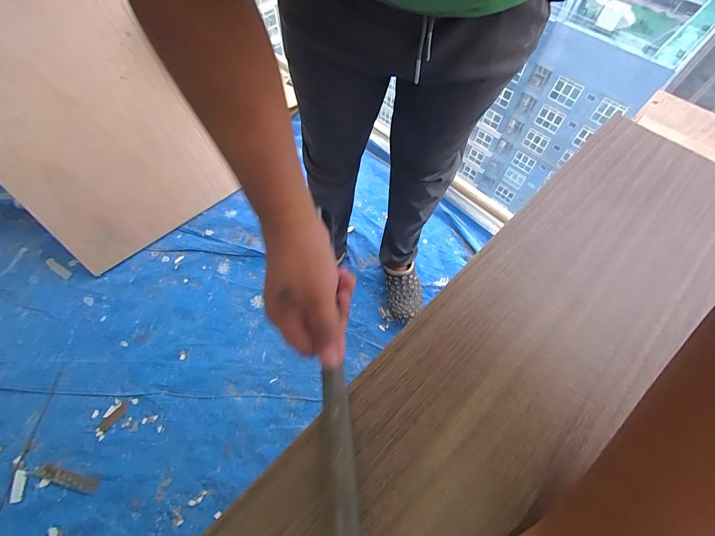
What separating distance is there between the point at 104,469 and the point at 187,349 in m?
0.315

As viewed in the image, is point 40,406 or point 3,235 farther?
point 3,235

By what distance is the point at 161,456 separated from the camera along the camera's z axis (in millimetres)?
782

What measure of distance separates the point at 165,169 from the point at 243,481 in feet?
2.905

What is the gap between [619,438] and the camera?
7.02 inches

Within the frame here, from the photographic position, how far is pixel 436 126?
56.7 centimetres

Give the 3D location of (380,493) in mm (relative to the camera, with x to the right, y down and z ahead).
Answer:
(16, 154, 223)

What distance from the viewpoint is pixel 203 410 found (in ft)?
2.713

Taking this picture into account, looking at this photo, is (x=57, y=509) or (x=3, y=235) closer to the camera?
(x=57, y=509)

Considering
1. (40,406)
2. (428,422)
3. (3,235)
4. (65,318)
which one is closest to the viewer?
(428,422)

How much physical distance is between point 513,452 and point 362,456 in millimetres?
108

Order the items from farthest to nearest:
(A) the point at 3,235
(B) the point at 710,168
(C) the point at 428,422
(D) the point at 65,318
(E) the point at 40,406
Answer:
1. (A) the point at 3,235
2. (D) the point at 65,318
3. (E) the point at 40,406
4. (B) the point at 710,168
5. (C) the point at 428,422

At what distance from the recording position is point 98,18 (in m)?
0.824

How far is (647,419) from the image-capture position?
167 mm

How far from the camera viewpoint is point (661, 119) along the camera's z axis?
425 millimetres

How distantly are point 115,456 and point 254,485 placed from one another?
0.817 m

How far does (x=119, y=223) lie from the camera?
37.39 inches

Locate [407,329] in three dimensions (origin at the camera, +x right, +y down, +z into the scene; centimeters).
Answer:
(4.2, 5.2, 27.6)

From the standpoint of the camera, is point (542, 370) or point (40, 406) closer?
point (542, 370)

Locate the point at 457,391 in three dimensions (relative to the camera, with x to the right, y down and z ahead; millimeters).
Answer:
(77, 95, 251)

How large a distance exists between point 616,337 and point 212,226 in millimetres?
1056

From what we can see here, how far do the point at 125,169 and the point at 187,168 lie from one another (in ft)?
0.535

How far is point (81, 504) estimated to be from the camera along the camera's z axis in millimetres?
749
